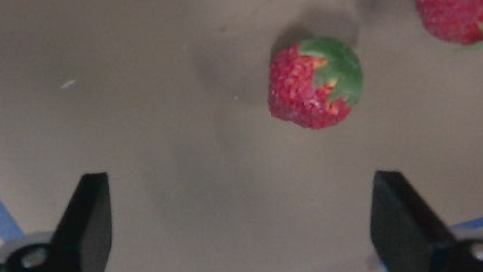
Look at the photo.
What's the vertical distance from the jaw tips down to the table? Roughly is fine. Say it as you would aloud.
forty-nine millimetres
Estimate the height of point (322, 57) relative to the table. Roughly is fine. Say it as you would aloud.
eighteen millimetres
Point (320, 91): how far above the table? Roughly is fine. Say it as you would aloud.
twenty-five millimetres
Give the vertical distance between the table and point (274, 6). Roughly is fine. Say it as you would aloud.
zero millimetres
